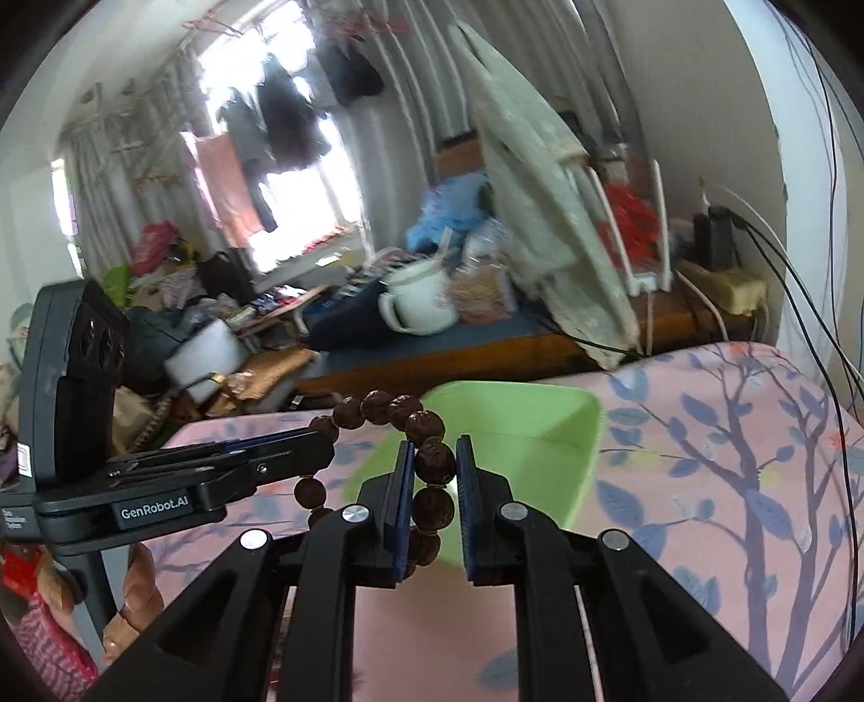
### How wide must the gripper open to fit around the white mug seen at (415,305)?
92mm.

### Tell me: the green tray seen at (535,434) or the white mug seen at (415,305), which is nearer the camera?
The green tray.

